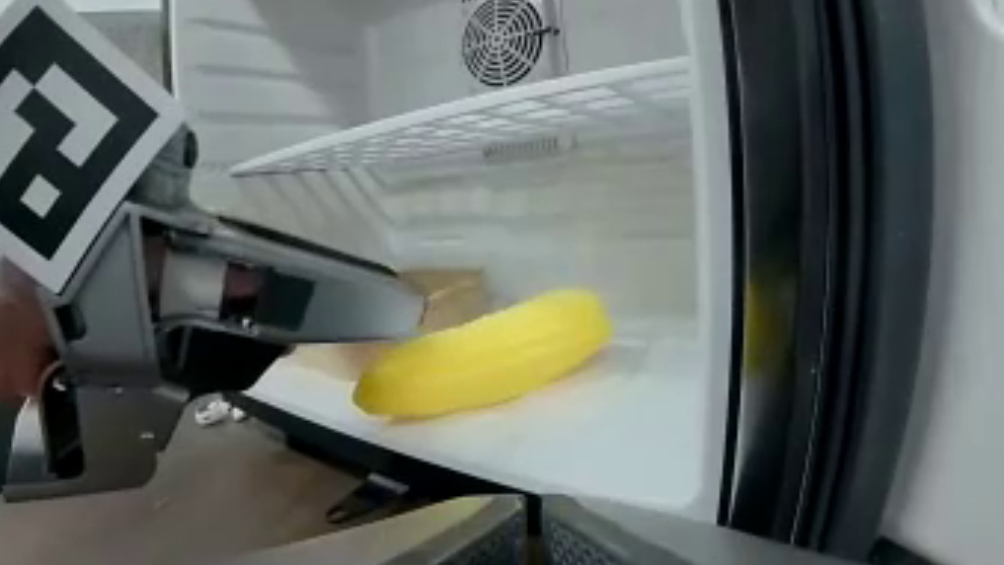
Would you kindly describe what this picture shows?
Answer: A gripper with a black-and-white square marker reaches into a small white refrigerator that holds a yellow, elongated item and a brown box beneath a wire shelf.
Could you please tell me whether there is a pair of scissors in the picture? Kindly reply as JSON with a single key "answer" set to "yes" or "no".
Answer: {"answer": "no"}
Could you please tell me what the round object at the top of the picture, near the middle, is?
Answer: It is a round fan grille on the back wall.
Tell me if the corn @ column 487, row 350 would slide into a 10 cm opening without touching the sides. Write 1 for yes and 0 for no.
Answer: 1
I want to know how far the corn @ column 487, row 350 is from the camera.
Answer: The camera is 25.1 cm from the corn @ column 487, row 350.
